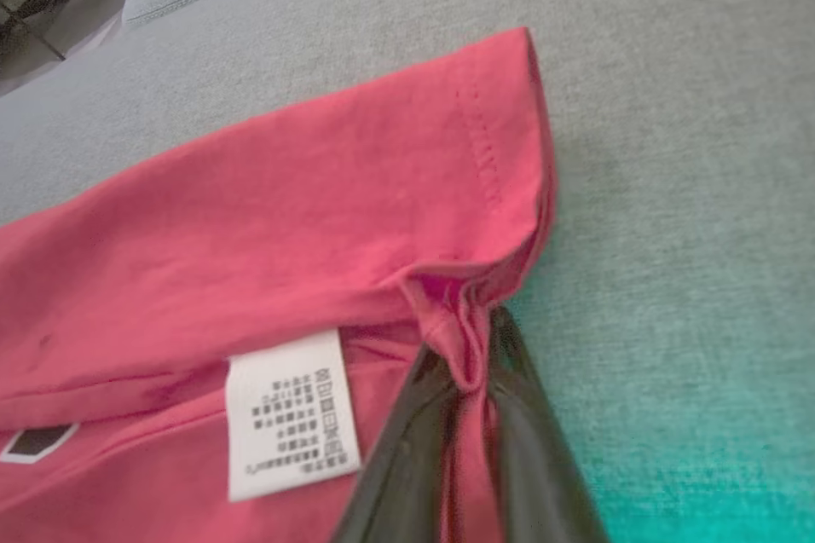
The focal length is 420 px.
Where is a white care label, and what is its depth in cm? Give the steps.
Position in the image: (292, 414)
Endpoints: (271, 349), (297, 486)
Span in the image = √((297 − 271)² + (486 − 349)²) = 139 px
Actual span ≈ 3.1 cm
Distance from the camera = focal length × actual span / span in the image = 420 × 3.1 / 139 = 9.4 cm
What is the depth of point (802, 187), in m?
0.09
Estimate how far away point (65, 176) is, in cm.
18.7
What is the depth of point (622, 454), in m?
0.08
